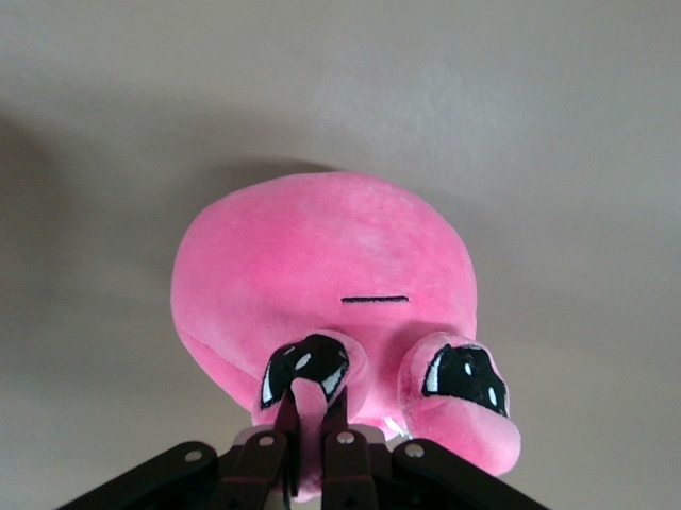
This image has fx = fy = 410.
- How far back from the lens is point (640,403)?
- ~16.1 inches
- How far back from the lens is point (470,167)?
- ~12.9 inches
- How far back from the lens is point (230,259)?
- ~8.9 inches
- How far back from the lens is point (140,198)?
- ~12.7 inches
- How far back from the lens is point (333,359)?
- ~5.9 inches
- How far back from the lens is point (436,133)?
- ~12.5 inches
